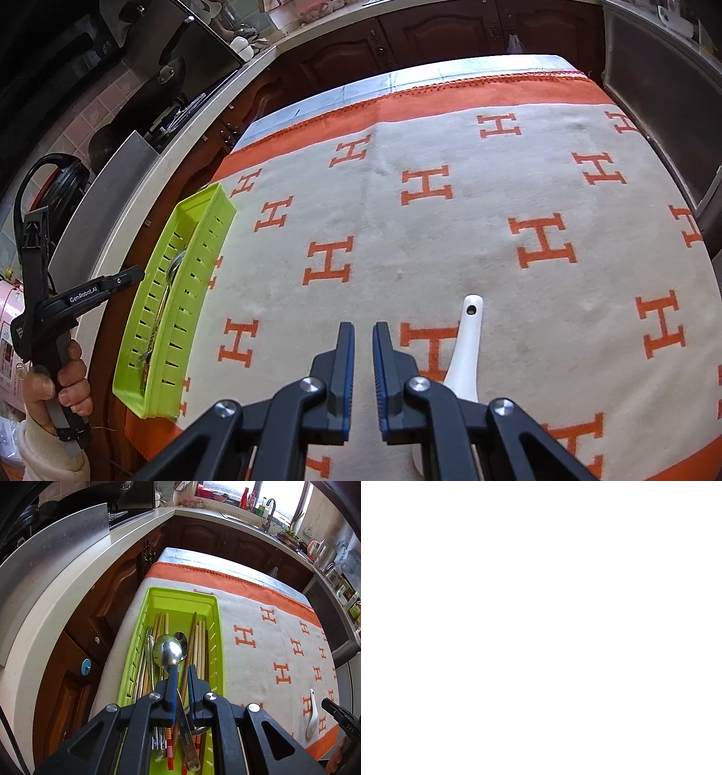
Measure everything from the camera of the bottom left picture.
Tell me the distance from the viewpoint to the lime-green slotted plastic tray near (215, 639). 7.8 inches
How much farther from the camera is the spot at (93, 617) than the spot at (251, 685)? 2.0 inches
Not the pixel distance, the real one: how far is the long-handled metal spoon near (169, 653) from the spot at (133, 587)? 13.5 inches
